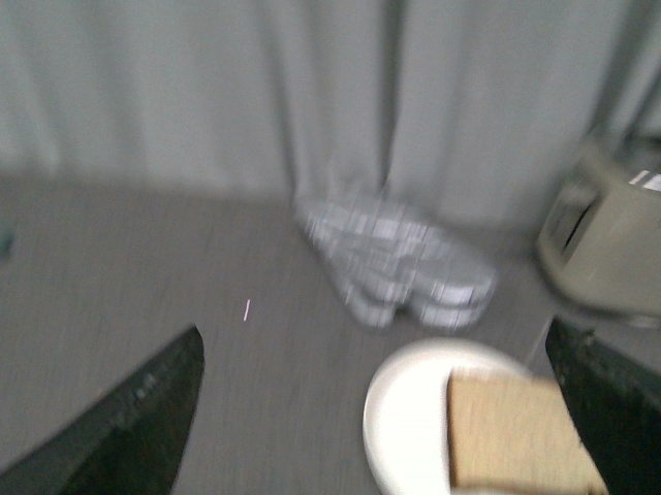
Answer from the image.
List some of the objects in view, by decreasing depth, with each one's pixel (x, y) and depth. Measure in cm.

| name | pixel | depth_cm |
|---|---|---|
| gray curtain | [475, 111] | 57.0 |
| clear plastic package | [382, 257] | 51.0 |
| beige toaster | [599, 243] | 46.2 |
| white plate | [406, 447] | 35.9 |

